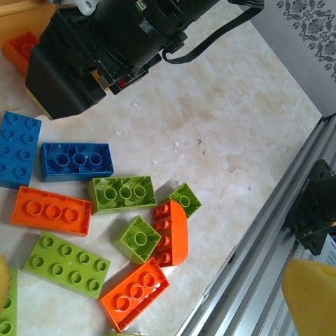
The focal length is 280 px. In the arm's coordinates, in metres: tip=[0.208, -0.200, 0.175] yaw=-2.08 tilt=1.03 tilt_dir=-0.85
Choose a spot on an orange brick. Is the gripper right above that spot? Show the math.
Orange brick: pixel (135, 292)
Going straight down, the gripper lands at: (46, 294)
Gap right in the picture ≈ 0.076 m
Gap up in the picture ≈ 0.003 m
Picture right, in the arm's axes = (cos(yaw), sin(yaw)) = (cos(-2.08), sin(-2.08)) = (-0.487, -0.873)
Picture up, in the arm's axes = (-sin(yaw), cos(yaw)) = (0.873, -0.487)
Move = gap right × picture right + gap up × picture up = 0.076 × (-0.487, -0.873) + 0.003 × (0.873, -0.487) = (-0.034, -0.068) m
Goal = tip + move = (0.208, -0.200) + (-0.034, -0.068) = (0.174, -0.268) m
Length of the move = √((-0.034)² + (-0.068)²) = 0.076 m
Lined up (within 0.02 m)? 0.076 ≥ 0.02, so no
